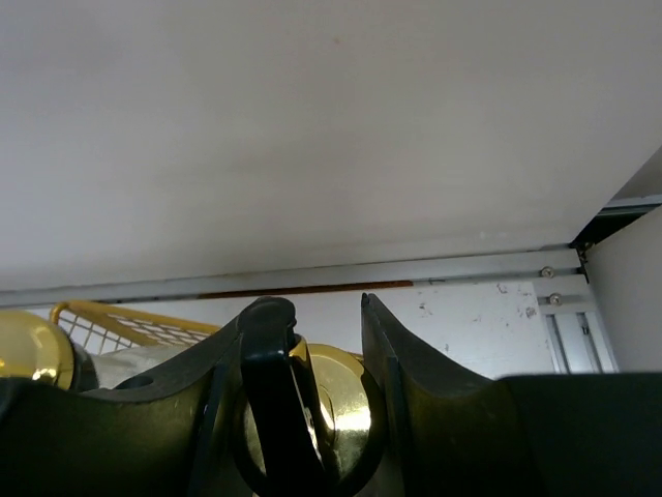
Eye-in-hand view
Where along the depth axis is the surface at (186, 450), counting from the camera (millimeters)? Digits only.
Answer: 60
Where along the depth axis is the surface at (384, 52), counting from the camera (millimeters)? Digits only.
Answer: 212
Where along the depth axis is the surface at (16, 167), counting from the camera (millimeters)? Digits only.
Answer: 281
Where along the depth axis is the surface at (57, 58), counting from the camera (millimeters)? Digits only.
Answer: 208
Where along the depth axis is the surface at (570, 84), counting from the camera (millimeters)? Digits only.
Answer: 235
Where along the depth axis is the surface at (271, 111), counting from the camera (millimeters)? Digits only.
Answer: 245
